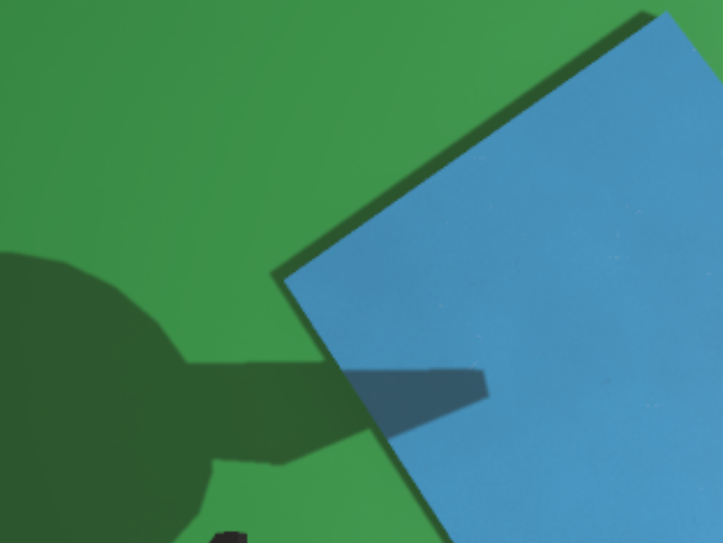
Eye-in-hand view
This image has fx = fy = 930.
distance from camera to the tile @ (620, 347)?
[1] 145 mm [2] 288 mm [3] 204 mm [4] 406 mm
3
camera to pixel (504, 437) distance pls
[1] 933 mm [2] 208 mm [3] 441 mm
2
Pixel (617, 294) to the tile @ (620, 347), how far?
12 mm.
